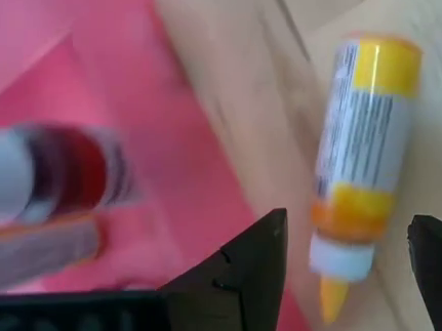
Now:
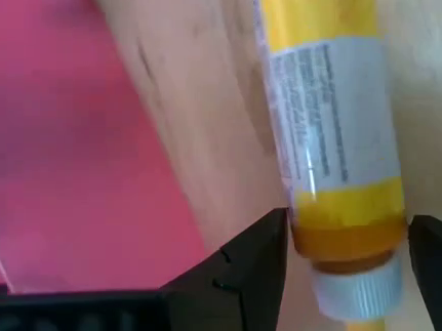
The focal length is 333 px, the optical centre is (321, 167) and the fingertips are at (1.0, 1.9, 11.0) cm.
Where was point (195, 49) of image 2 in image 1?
[257, 98]
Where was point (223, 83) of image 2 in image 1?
[276, 121]
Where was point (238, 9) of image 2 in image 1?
[287, 72]
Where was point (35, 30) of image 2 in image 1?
[146, 97]
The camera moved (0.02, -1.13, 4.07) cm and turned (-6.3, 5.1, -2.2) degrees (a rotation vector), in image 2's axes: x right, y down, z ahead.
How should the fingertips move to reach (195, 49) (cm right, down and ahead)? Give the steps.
Same point in image 1: (257, 98)
Lens distortion: small
Without the rotation = (257, 98) rotated by (6.3, -5.1, 2.2) degrees = (227, 54)
Parallax in x = 227 − 195 = 32 px
Pixels from centre = 227 − 321 = -94 px
Depth = (focal length × move right − pixels from centre × move ahead) / parallax = (333 × 0.02 − (-94) × 4.07) / 32 = (6.66 − (-382.58)) / 32 = 389.24 / 32 = 12.2 cm
Right of the camera = (x − centre x) × depth / focal length = (195 − 321) × 12.2 / 333 = -4.6 cm
Down from the camera = (y − centre y) × depth / focal length = (49 − 167) × 12.2 / 333 = -4.3 cm
Offset = (right, down, depth) − fingertips = (-4.6, -4.3, 12.2) − (1.0, 1.9, 11.0) = (-5.6, -6.2, 1.2) cm
Between the fingers? no
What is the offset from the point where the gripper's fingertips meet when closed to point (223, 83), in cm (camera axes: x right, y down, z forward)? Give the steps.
Same point in image 1: (276, 121)
Lens distortion: small
Without the rotation = (276, 121) rotated by (6.3, -5.1, 2.2) degrees = (247, 80)
Parallax in x = 247 − 223 = 24 px
Pixels from centre = 247 − 321 = -74 px
Depth = (focal length × move right − pixels from centre × move ahead) / parallax = (333 × 0.02 − (-74) × 4.07) / 24 = (6.66 − (-301.18)) / 24 = 307.84 / 24 = 12.8 cm
Right of the camera = (x − centre x) × depth / focal length = (223 − 321) × 12.8 / 333 = -3.8 cm
Down from the camera = (y − centre y) × depth / focal length = (83 − 167) × 12.8 / 333 = -3.2 cm
Offset = (right, down, depth) − fingertips = (-3.8, -3.2, 12.8) − (1.0, 1.9, 11.0) = (-4.8, -5.1, 1.8) cm
Between the fingers? no
